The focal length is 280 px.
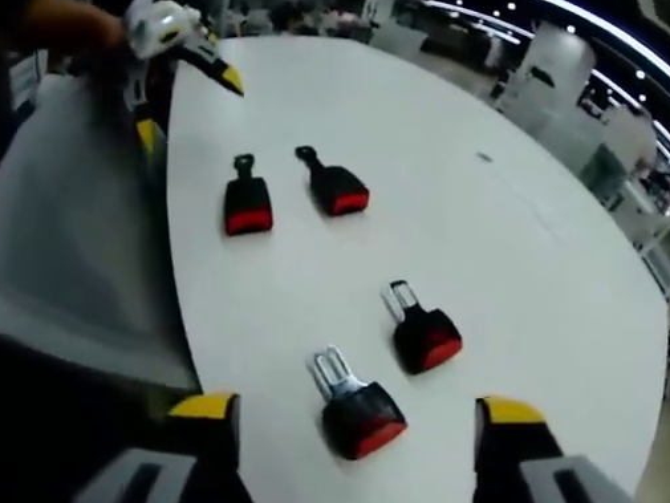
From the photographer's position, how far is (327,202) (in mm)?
315

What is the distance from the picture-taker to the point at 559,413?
0.649 ft

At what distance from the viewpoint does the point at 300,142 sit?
426mm

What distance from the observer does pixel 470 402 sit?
20.4 centimetres

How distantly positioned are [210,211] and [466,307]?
0.30 m

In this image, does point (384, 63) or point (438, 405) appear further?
point (384, 63)

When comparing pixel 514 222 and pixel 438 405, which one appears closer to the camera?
pixel 438 405

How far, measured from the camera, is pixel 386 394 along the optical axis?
18.0 centimetres

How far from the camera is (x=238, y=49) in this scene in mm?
969

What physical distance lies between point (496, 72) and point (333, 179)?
516.5cm

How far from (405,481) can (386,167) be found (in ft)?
1.31

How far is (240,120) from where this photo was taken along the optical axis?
18.11 inches

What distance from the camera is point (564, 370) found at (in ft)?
0.77

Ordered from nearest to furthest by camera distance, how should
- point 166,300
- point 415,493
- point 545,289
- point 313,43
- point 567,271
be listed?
point 415,493 → point 166,300 → point 545,289 → point 567,271 → point 313,43

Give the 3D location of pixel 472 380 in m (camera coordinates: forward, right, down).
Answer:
(0.218, 0.128, 0.117)

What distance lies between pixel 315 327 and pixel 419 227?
0.612 ft

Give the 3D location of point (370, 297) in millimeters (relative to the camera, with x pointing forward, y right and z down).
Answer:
(260, 34, 43)

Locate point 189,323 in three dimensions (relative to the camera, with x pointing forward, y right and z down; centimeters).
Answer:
(21.4, -12.6, 5.9)

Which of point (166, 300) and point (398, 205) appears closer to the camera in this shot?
point (166, 300)

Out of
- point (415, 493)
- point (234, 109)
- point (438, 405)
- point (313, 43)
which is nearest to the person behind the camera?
point (415, 493)

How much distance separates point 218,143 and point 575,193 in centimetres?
92.9

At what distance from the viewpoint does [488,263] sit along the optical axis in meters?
0.32

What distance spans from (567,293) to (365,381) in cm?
35.0
